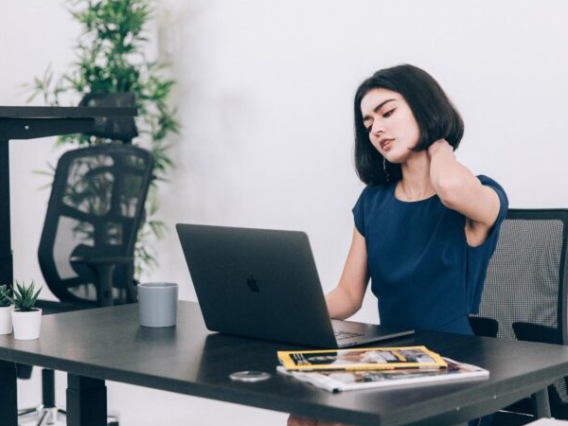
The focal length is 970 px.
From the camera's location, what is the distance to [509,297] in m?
2.29

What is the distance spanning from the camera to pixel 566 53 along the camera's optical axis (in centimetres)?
341

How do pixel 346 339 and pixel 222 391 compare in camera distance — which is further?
pixel 346 339

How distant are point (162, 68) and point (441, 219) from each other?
285cm

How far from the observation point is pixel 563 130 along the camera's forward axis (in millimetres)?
3429

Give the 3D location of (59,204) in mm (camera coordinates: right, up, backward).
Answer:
(-843, 34, -3624)

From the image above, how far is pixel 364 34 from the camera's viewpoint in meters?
3.98

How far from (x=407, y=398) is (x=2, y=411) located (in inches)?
38.8

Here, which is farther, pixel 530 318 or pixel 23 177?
pixel 23 177

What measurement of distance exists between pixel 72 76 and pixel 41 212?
87 cm

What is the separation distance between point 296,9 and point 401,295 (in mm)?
2315

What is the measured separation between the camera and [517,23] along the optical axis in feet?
11.6

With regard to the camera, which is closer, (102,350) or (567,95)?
(102,350)

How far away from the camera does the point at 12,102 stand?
5.55 metres

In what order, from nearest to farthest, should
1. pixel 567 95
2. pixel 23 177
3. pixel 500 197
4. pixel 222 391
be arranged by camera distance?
pixel 222 391 → pixel 500 197 → pixel 567 95 → pixel 23 177

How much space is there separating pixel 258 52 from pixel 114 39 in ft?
2.36

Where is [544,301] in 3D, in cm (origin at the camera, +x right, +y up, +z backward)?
(60, -20, -222)

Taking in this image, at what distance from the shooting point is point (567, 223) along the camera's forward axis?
2236 mm

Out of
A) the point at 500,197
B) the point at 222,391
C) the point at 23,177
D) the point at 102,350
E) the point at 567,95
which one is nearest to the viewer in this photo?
the point at 222,391

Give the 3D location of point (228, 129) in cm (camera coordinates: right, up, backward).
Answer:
(-26, 39, -453)

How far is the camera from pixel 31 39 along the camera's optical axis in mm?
5441

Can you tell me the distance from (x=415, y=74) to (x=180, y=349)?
0.90 metres

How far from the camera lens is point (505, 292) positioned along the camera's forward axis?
231 cm
